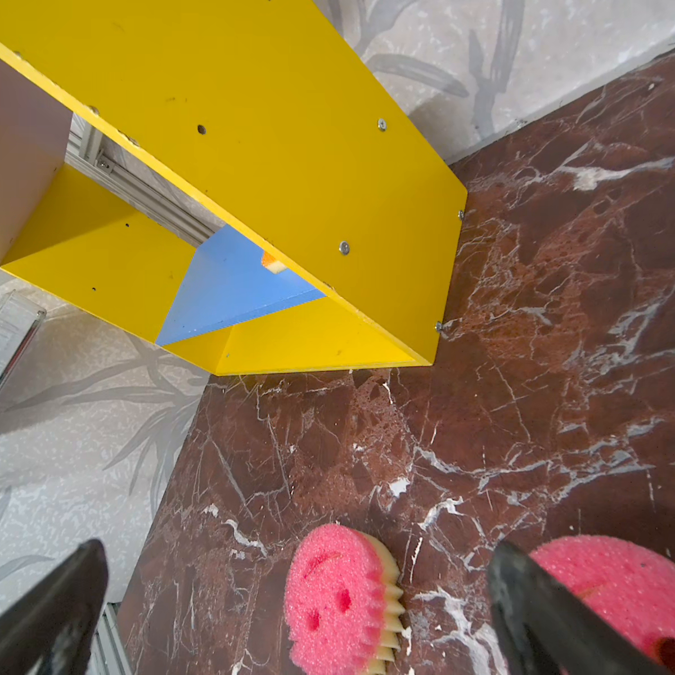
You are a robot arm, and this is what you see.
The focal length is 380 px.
Question: Lateral shift needed to align the end effector with the round pink smiley sponge seen at x=342, y=608? Answer in a sentence.
Answer: The arm's lateral step to align the jaws with the round pink smiley sponge seen at x=342, y=608 is 4.1 centimeters to the right.

Question: on the wrist cam picture how far up or down is the round pink smiley sponge seen at x=342, y=608 from where the fingers aim
Answer in a sentence.
Answer: The up/down move of the end effector in its own frame that lines it up with the round pink smiley sponge seen at x=342, y=608 is 21.7 centimeters down.

Question: Report the distance the round pink smiley sponge seen at x=342, y=608 lies ahead of the fingertips along the gripper's heading. Answer in a sentence.
Answer: Ignoring sideways offset, the round pink smiley sponge seen at x=342, y=608 is ahead of the fingertips along the gripper's pointing direction by 11.3 centimeters.

